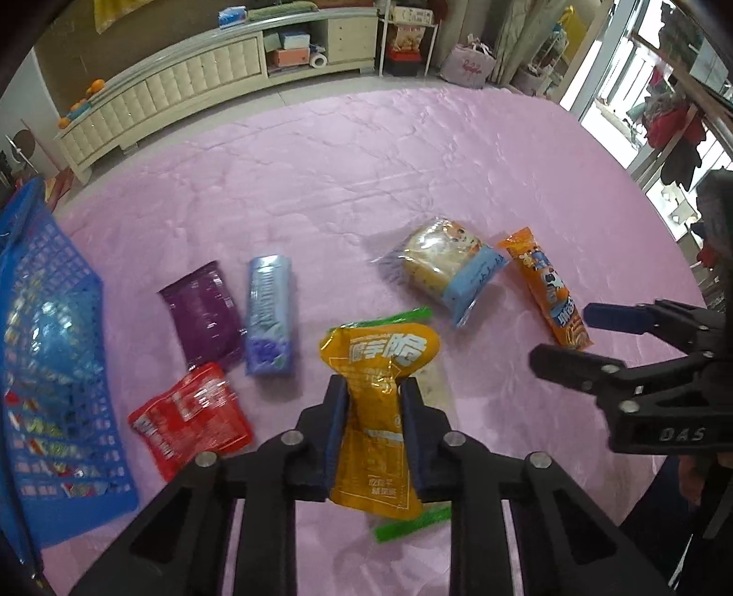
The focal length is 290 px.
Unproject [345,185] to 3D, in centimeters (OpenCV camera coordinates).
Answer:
(-1.9, -10.2, 24.7)

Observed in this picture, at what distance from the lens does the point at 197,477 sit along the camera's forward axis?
2.13 inches

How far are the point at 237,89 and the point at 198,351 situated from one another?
139.4cm

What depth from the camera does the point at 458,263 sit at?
189mm

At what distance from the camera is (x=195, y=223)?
0.224m

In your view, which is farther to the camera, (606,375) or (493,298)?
(493,298)

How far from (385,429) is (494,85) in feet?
6.359

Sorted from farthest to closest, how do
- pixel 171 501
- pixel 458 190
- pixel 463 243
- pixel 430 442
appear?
pixel 458 190, pixel 463 243, pixel 430 442, pixel 171 501

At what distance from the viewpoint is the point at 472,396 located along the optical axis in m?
0.178

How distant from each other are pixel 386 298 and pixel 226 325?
0.115 metres

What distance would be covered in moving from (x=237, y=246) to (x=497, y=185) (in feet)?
0.852

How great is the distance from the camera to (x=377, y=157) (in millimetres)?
267

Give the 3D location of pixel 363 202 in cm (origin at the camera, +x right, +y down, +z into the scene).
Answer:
(-0.2, -8.2, 24.0)

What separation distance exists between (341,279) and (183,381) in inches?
5.33

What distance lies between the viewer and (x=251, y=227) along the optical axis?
0.224m

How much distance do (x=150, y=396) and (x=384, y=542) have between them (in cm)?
19.5

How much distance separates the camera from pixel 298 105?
308 mm

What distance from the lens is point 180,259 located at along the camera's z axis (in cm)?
20.9

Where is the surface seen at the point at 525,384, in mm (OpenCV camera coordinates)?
(117, 63, 182)

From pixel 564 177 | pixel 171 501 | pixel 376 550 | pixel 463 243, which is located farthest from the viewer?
pixel 564 177

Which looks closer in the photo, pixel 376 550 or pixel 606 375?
pixel 606 375

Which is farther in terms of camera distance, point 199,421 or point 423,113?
point 423,113

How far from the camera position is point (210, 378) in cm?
16.3
